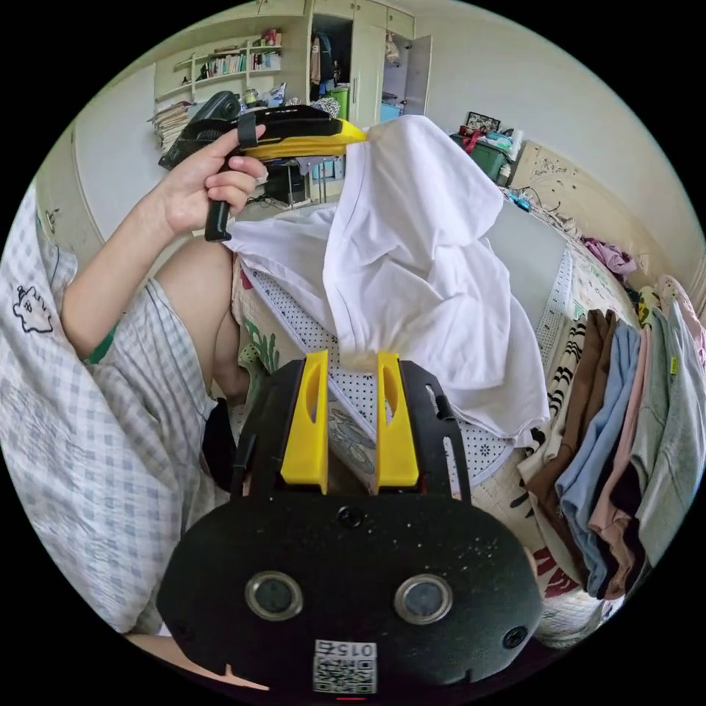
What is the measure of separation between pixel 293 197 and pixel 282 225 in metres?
2.538

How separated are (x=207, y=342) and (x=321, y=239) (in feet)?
1.270

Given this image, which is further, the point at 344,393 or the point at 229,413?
the point at 229,413

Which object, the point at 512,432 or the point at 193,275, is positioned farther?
the point at 193,275

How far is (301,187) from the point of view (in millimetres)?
2105

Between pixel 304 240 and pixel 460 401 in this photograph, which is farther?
pixel 304 240

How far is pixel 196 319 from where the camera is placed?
413 mm

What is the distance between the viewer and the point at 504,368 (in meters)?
0.257

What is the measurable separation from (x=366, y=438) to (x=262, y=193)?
3.635 m

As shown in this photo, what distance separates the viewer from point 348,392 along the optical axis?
298mm

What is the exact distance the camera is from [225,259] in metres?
0.464

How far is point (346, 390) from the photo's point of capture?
0.300 metres

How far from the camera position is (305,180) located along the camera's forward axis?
208.1cm

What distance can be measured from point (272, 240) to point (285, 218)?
0.097 meters

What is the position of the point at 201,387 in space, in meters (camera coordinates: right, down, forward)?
(-0.381, 0.069, 0.437)

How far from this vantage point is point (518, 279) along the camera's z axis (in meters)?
0.435

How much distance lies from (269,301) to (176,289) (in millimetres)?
248

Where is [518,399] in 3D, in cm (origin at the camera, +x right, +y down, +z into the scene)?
(20.9, 5.0, 21.2)

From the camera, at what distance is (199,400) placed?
16.72 inches

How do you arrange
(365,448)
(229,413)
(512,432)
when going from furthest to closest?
(229,413) > (365,448) > (512,432)

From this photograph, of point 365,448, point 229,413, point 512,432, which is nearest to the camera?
point 512,432

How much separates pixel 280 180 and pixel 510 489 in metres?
3.311

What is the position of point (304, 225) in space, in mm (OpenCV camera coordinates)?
(-114, -308, 410)
